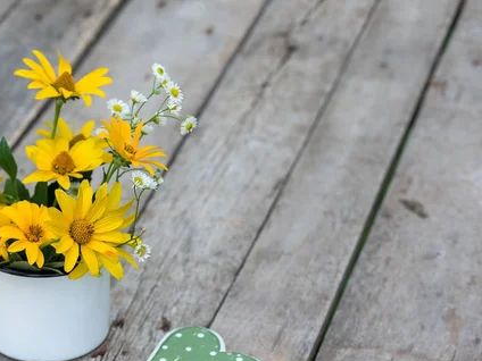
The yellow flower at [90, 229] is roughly 53 mm across.
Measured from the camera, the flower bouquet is 813 mm away.
